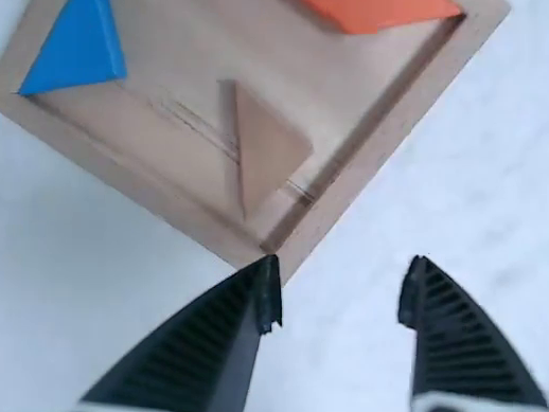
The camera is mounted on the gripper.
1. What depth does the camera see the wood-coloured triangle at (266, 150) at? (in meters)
around 0.174 meters
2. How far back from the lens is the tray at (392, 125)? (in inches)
around 6.7 inches
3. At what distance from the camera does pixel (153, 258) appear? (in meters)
around 0.190 meters
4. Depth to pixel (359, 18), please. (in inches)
around 6.1 inches
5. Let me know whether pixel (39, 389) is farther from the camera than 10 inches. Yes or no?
no
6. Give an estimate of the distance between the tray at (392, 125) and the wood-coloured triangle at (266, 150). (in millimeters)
around 46 millimeters
